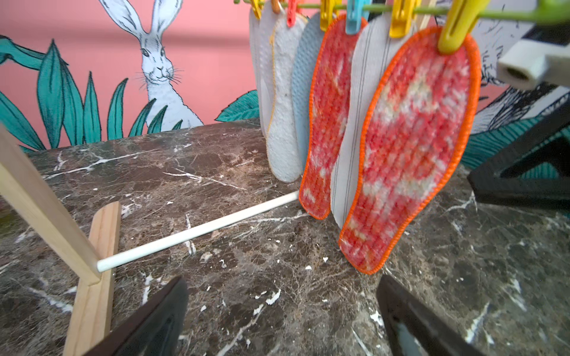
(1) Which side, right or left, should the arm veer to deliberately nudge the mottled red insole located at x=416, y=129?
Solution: right
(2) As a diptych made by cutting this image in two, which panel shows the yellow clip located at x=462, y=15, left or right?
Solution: right
